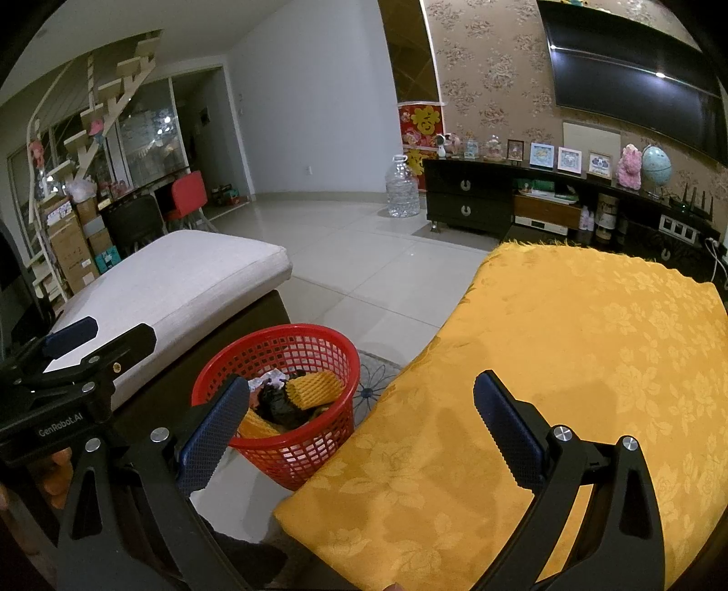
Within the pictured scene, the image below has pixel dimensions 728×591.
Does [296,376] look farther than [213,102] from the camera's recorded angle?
No

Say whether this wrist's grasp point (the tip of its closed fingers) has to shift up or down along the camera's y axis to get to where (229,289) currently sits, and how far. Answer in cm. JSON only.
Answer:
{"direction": "up", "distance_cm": 5.5}

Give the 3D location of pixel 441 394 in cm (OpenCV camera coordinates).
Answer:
(8.1, 9.9, 27.0)

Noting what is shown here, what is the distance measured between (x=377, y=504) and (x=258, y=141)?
364.7 cm

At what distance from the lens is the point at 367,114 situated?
1.875m

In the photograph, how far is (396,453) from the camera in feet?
0.732

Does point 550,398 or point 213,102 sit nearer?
point 550,398

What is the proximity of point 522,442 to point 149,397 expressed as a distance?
25.00 inches

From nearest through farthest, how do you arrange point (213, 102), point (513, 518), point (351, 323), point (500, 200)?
point (513, 518), point (351, 323), point (500, 200), point (213, 102)

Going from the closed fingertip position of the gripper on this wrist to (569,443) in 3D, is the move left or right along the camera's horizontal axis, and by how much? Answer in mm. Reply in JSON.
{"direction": "right", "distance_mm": 57}

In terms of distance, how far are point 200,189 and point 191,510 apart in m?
2.670

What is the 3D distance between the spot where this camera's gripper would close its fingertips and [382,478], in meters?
0.140

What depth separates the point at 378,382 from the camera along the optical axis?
0.504 meters

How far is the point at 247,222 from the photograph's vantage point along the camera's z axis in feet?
8.360

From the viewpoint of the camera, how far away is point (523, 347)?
0.300 m

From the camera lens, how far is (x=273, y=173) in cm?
301.9

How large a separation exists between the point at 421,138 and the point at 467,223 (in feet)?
2.569

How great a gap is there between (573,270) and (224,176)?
4574mm

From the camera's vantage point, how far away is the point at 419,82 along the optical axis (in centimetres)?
144.8

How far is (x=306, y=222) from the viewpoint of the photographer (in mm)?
2146

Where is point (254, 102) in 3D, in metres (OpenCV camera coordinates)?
(-1.272, -2.322, 2.529)

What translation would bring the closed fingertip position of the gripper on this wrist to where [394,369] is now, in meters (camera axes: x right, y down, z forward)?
(0.061, 0.099, 0.398)

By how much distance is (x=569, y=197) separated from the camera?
3.399 ft

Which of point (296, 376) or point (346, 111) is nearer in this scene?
point (296, 376)

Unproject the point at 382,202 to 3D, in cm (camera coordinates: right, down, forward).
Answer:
(16.9, -79.3, 222.8)

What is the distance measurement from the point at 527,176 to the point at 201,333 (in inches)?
56.42

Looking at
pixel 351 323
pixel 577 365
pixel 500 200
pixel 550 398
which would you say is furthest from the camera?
pixel 500 200
